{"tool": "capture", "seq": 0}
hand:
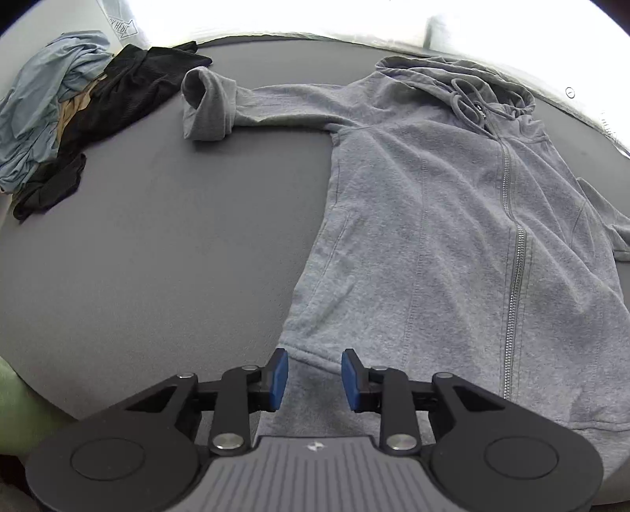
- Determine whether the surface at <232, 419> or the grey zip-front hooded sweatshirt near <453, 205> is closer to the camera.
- The surface at <232, 419>
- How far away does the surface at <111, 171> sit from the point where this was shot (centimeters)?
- 31.9 cm
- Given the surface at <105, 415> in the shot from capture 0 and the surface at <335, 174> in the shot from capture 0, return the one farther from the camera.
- The surface at <335, 174> in the shot from capture 0
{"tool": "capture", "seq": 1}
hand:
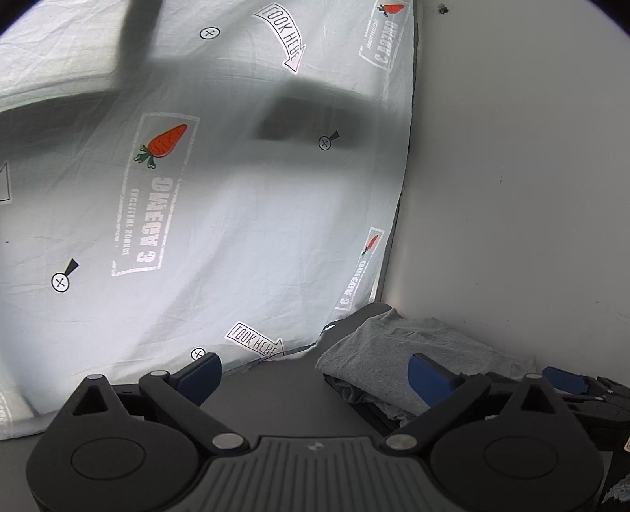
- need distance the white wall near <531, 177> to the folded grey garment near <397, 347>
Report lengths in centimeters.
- 43.4 cm
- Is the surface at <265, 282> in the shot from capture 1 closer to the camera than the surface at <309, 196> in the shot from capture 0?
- No
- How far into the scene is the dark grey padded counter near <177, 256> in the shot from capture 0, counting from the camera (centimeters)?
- 25.0 cm
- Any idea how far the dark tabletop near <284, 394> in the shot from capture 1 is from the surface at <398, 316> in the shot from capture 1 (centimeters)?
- 34.9 cm
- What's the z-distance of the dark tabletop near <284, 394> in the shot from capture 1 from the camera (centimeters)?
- 56.4 cm
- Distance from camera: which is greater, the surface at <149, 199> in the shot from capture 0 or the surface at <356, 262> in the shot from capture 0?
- The surface at <149, 199> in the shot from capture 0
